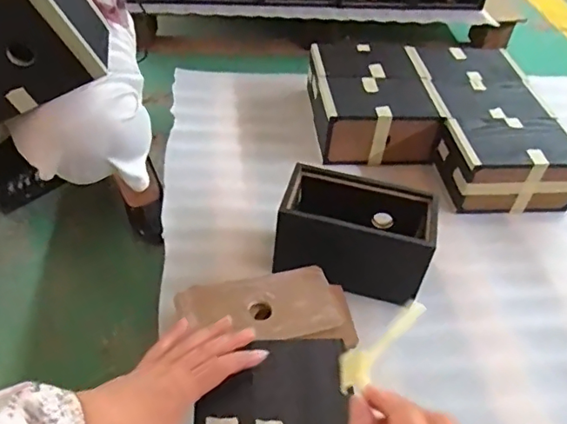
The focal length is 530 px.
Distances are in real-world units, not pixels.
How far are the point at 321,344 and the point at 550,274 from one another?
0.562 meters

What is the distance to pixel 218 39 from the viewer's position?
1.510 m

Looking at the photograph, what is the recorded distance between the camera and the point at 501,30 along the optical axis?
63.20 inches

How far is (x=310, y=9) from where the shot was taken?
58.85 inches

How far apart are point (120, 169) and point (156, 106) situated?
0.682m

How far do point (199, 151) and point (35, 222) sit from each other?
1.117 feet

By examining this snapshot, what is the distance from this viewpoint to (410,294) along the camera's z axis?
0.754 metres

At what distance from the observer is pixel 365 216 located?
81.9 centimetres

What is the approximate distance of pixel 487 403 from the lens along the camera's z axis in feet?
2.202

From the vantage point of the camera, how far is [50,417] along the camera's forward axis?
0.344 meters

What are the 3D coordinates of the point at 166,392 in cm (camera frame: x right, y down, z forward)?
(-8.9, 13.7, 40.2)

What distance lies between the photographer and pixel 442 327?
752mm

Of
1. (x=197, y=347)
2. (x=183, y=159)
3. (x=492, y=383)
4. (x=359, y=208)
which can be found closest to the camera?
(x=197, y=347)

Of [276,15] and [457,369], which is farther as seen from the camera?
[276,15]

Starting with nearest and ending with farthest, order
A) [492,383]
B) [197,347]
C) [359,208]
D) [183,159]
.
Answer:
[197,347] → [492,383] → [359,208] → [183,159]

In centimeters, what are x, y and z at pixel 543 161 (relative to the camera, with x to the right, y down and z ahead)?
(43.4, -8.5, 88.8)

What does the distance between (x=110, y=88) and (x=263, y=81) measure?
0.579 metres

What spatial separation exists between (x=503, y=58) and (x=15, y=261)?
1081 millimetres

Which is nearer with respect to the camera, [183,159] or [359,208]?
[359,208]

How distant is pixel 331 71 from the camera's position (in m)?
1.065

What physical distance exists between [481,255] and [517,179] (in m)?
0.148

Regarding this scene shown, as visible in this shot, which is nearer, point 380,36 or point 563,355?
point 563,355

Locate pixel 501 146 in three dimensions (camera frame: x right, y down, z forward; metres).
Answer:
(0.377, -0.114, 0.920)
